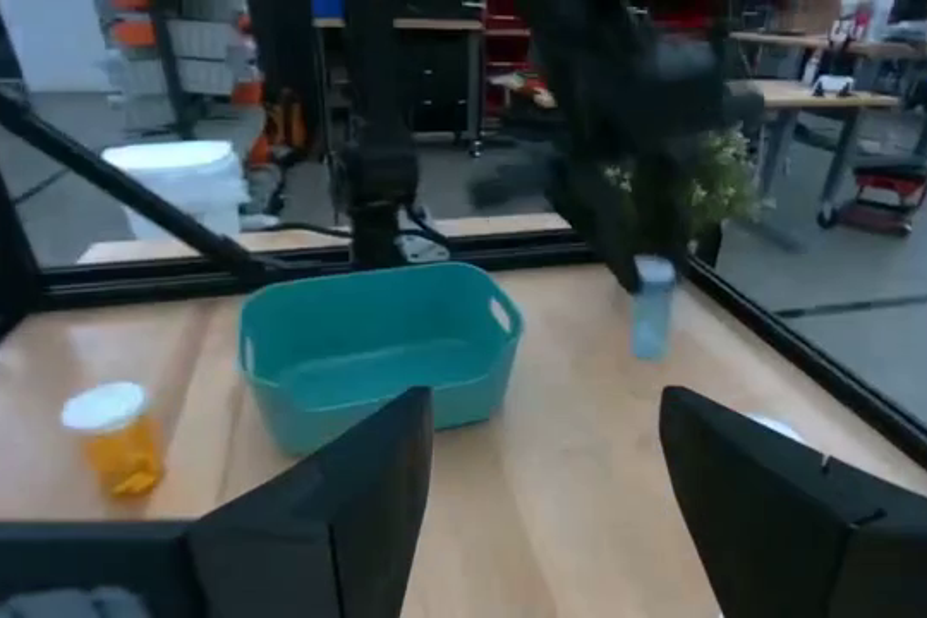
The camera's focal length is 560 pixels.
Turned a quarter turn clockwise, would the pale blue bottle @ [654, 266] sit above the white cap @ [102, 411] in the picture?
No
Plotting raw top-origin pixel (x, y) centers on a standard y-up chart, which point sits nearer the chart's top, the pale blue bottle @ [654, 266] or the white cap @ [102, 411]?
The white cap
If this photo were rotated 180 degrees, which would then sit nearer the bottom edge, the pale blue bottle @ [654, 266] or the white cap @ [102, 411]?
The pale blue bottle
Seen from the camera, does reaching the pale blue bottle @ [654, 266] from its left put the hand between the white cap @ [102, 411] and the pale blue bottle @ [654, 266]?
Yes
